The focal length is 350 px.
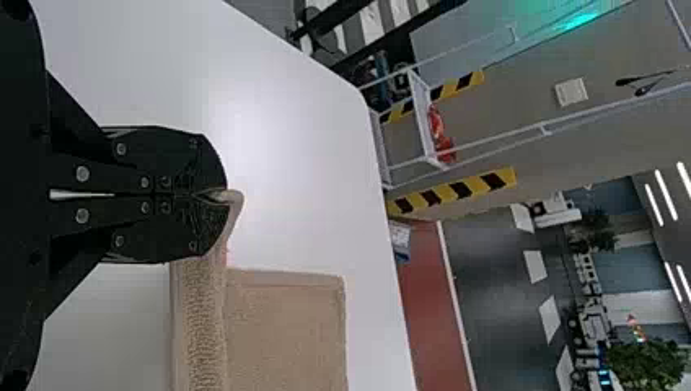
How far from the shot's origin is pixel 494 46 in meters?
2.04

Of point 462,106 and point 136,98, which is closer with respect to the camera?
point 136,98

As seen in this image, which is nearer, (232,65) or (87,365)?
(87,365)

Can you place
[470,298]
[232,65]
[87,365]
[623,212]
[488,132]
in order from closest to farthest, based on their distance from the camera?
[87,365] < [232,65] < [488,132] < [470,298] < [623,212]

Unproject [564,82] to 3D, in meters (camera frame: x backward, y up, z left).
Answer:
(-1.798, 0.575, -1.126)

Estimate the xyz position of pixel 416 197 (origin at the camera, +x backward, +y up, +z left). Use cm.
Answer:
(-221.7, -2.5, -44.3)

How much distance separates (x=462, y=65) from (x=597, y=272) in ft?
46.44

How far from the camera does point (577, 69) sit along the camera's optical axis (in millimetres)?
1773

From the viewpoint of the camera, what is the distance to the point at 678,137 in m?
1.60

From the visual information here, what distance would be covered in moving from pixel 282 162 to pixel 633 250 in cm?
1577.5

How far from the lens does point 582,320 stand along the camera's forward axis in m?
7.74

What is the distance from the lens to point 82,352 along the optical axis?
0.801 feet

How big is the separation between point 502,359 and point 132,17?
4140 mm

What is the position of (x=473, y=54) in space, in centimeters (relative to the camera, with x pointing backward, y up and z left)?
(-211.9, 84.2, -77.1)

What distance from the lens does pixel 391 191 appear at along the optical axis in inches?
90.30

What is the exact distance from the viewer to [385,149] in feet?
7.82

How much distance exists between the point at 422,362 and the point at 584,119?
66.10 inches

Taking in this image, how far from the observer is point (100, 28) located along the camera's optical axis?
30.2cm

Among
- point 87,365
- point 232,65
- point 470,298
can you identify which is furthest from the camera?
point 470,298

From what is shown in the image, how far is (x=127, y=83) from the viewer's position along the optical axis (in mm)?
307

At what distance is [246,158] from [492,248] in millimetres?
4509

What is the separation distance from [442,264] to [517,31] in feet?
5.92
